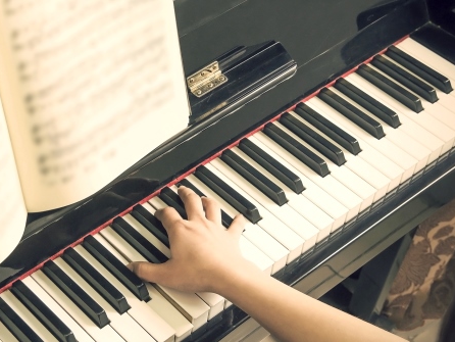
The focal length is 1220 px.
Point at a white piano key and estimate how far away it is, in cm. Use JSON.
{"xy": [268, 230], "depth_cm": 134.2}
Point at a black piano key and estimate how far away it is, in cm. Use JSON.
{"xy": [297, 149], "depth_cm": 140.6}
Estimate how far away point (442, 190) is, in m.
1.460
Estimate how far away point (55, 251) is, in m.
1.313
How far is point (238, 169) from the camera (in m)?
1.392
